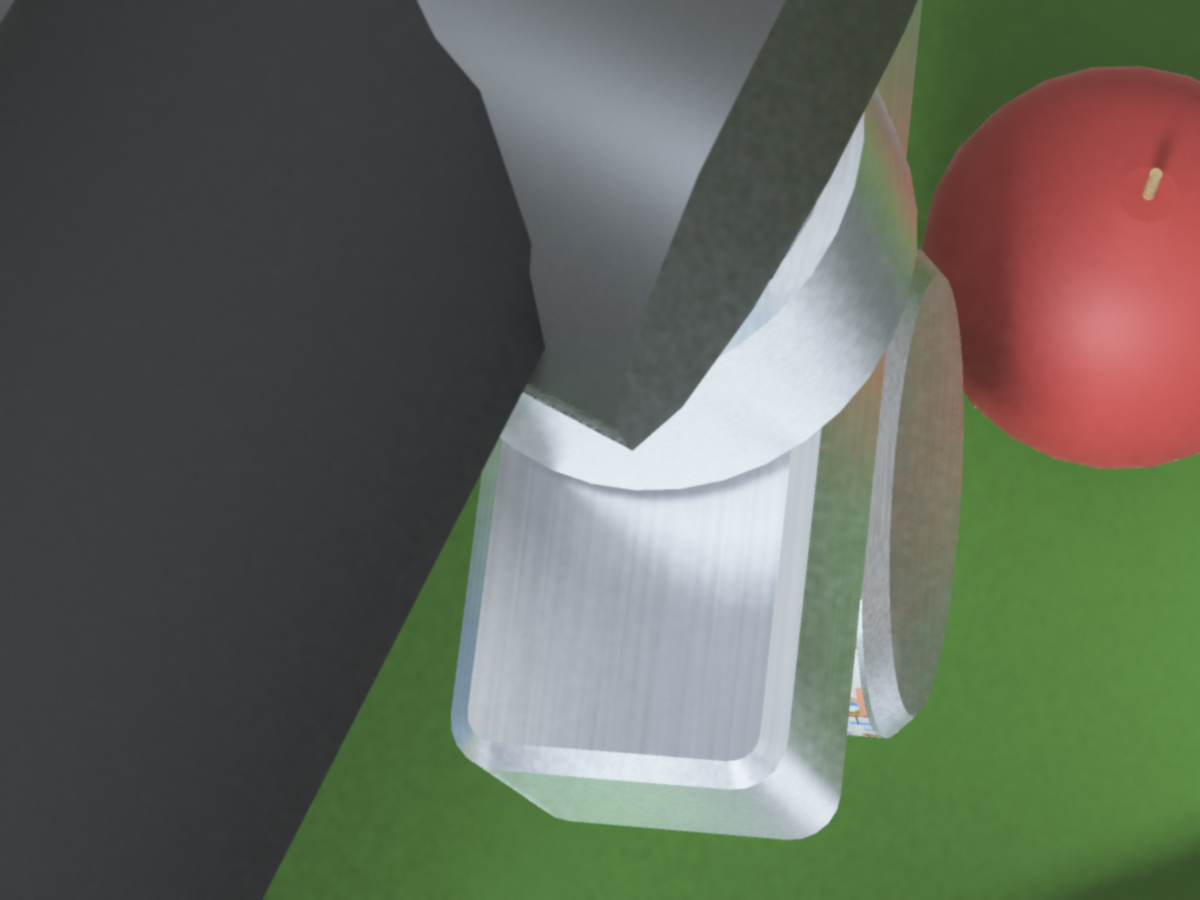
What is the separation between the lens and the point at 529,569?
1.676 ft

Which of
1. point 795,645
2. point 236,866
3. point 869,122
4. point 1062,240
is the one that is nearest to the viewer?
point 236,866

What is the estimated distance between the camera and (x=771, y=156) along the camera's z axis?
0.39 metres

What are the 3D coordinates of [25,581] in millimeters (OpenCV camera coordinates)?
(-51, 12, 328)

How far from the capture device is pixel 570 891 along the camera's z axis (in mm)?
771

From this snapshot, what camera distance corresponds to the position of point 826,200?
45.9cm

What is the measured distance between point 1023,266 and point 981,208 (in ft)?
0.06

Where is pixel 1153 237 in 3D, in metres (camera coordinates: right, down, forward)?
(0.110, -0.042, 0.738)

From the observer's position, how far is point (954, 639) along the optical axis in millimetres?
790

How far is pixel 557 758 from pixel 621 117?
165mm

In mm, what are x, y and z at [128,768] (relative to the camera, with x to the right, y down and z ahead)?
(-42, 28, 328)

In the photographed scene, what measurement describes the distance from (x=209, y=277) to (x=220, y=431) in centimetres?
1.5

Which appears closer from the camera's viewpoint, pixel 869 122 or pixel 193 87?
pixel 193 87

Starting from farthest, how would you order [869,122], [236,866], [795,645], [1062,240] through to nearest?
[1062,240] → [795,645] → [869,122] → [236,866]

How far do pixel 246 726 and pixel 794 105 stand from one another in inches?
3.71

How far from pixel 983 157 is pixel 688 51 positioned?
410mm

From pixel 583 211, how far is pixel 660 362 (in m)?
0.03

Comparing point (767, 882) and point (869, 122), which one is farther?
point (767, 882)

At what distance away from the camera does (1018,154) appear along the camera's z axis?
0.75 m

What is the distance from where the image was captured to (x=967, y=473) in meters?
0.80

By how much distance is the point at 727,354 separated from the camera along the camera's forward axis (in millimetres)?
460

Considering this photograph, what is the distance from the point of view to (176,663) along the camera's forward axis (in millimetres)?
333

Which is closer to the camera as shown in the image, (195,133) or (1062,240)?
(195,133)
